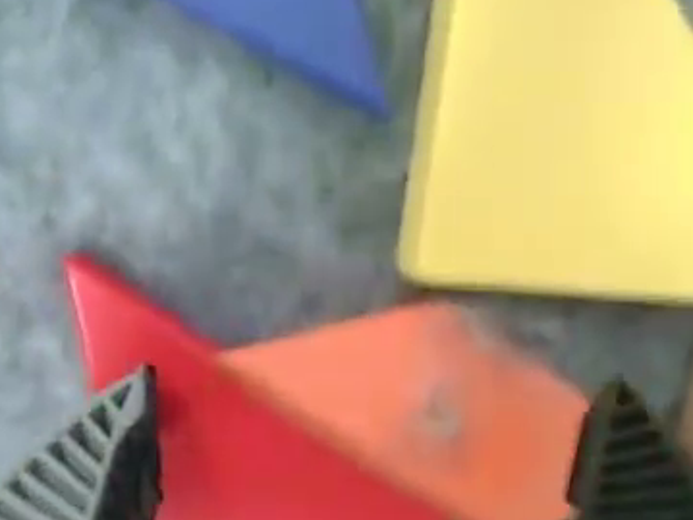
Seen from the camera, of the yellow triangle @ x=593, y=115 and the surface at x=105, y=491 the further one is the yellow triangle @ x=593, y=115.
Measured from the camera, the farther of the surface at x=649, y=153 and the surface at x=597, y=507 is the surface at x=649, y=153.
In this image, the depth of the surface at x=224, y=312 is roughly 12.2 cm.
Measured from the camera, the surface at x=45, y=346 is 11.7 cm away.
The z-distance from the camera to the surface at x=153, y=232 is 11.7 cm.
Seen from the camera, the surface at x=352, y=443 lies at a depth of 12.0 cm.
